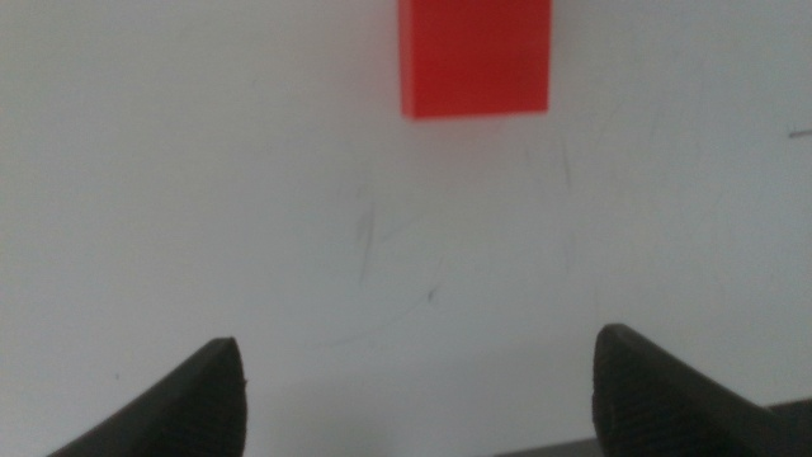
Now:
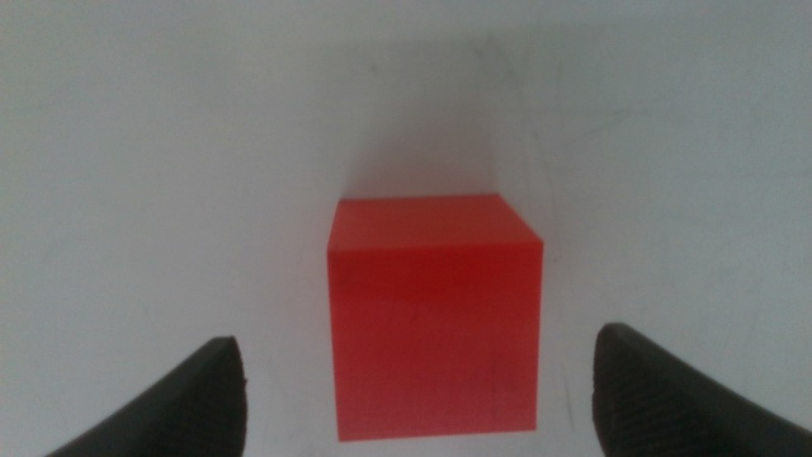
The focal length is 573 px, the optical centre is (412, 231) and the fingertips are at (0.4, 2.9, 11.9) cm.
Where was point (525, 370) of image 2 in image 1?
[540, 62]
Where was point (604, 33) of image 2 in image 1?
out of view
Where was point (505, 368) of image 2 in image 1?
[526, 61]
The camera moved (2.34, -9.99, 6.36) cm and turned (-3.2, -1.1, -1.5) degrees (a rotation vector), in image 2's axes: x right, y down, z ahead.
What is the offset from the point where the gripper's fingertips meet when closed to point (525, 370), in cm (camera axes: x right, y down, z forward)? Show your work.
Same point in image 1: (540, 62)
Lens distortion: small
Without the rotation = (540, 62) rotated by (3.2, 1.1, 1.5) degrees = (559, 29)
Shift in y = 29 - 370 = -341 px
Pixels from centre = 29 - 231 = -202 px
Depth = (focal length * move down - pixels from centre * move ahead) / shift = (573 * (-9.99) - (-202) * 6.36) / (-341) = (-5724.27 - (-1284.72)) / (-341) = -4439.55 / (-341) = 13.0 cm
Right of the camera = (x - centre x) * depth / focal length = (525 - 412) * 13.0 / 573 = 2.6 cm
Down from the camera = (y - centre y) * depth / focal length = (370 - 231) * 13.0 / 573 = 3.2 cm
Offset = (right, down, depth) - fingertips = (2.6, 3.2, 13.0) - (0.4, 2.9, 11.9) = (2.2, 0.3, 1.1) cm
Between the fingers? maybe
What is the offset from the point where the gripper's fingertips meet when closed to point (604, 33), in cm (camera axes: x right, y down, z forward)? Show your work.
Same point in image 1: out of view, so can't triangulate
Estimated depth ≈ 16.1 cm
Right of the camera = (x - centre x) * depth / focal length = (604 - 412) * 16.1 / 573 = 5.4 cm
Down from the camera = (y - centre y) * depth / focal length = (33 - 231) * 16.1 / 573 = -5.6 cm
Offset = (right, down, depth) - fingertips = (5.4, -5.6, 16.1) - (0.4, 2.9, 11.9) = (5.0, -8.5, 4.2) cm
Between the fingers? no
